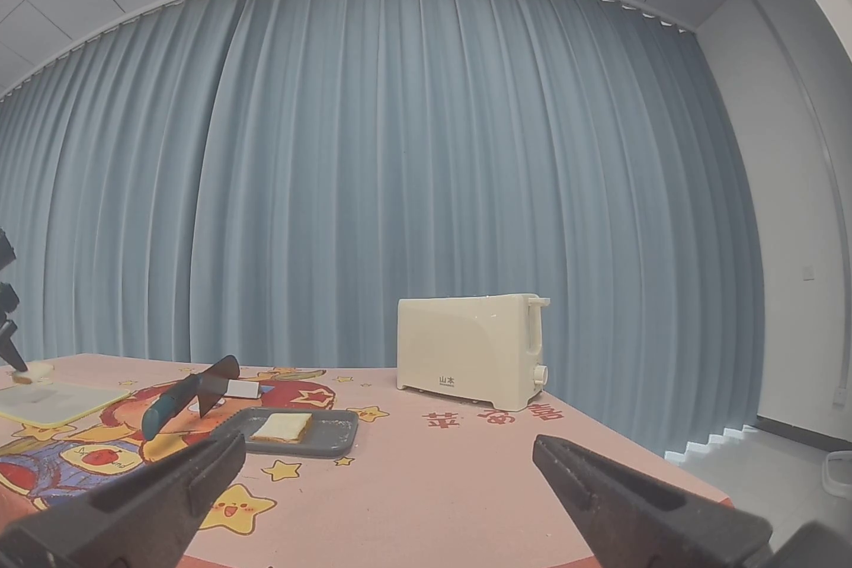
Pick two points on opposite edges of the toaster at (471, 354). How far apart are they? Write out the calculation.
True size ~ 15.0 cm
Endpoints: (471, 399), (473, 297)
Size in the image = sqrt((473 - 471)**2 + (399 - 297)**2) = 102 px
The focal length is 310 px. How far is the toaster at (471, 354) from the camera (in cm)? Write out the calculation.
Depth = focal length * true size / size in the image = 310 * 15.0 / 102 = 45.6 cm
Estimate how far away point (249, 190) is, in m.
1.23
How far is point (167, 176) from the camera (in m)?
1.24
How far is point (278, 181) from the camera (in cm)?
125.0
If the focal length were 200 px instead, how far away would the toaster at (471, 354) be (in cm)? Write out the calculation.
Depth = focal length * true size / size in the image = 200 * 15.0 / 102 = 29.4 cm
